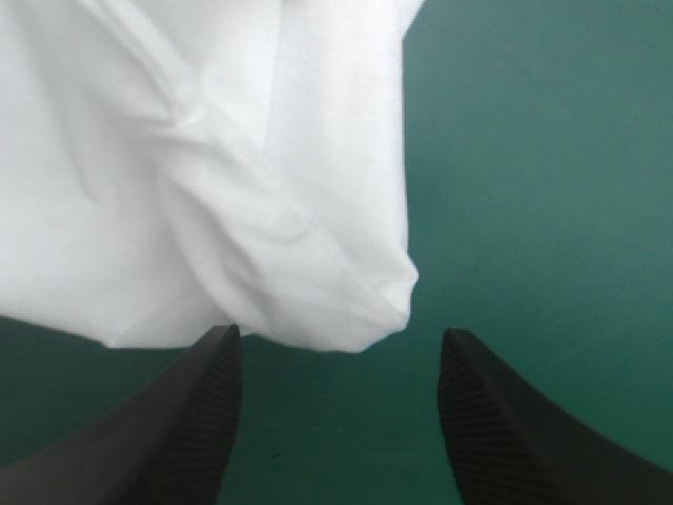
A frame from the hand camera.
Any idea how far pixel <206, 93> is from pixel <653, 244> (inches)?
about 6.4 in
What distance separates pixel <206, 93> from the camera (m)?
about 0.158 m
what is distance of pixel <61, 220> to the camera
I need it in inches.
about 6.6 in
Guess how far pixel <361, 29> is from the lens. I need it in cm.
about 15.8 cm
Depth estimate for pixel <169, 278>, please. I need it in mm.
about 176 mm
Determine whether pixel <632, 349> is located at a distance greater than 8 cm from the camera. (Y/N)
Y
